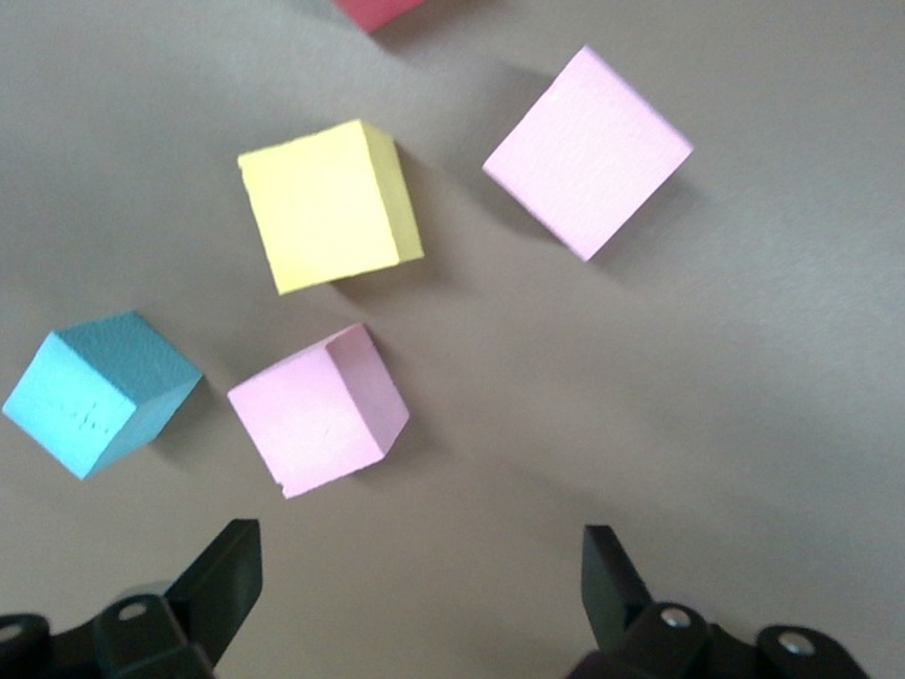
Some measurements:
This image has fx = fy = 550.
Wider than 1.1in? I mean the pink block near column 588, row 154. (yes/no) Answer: yes
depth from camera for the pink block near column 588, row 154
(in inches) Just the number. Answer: 8.7
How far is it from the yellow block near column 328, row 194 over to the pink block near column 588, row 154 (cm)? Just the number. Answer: 11.2
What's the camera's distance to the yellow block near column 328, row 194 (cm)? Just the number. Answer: 24.1
